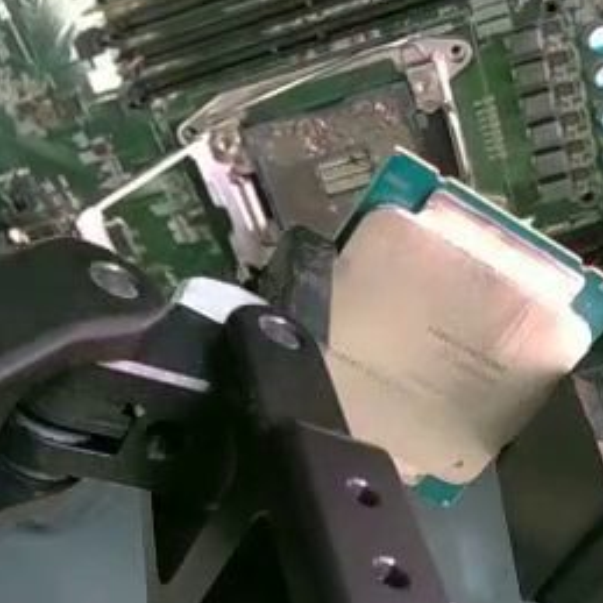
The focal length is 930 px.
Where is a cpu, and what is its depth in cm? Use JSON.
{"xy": [452, 336], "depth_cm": 14.6}
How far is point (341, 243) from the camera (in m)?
0.142
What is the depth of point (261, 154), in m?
0.317
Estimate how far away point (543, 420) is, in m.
0.152
